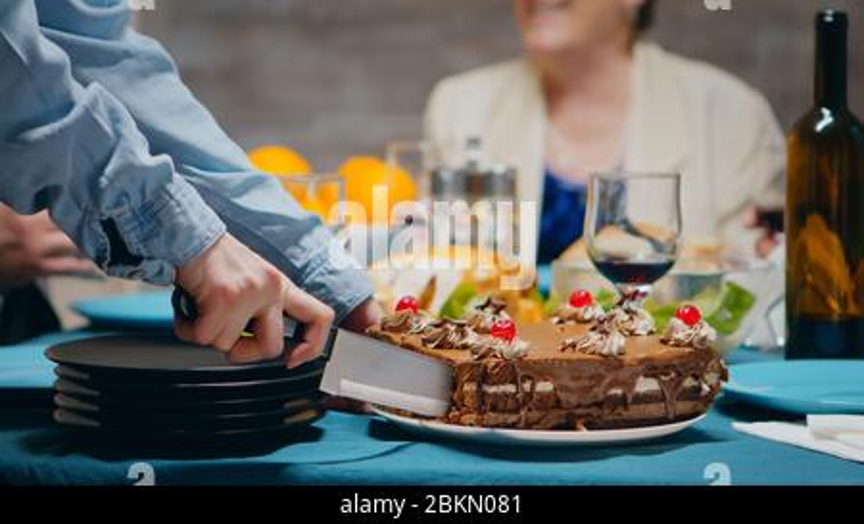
farther from camera (the wine glass at (632, 229) vs the white plate): the wine glass
true length of the chocolate cake: 0.3 metres
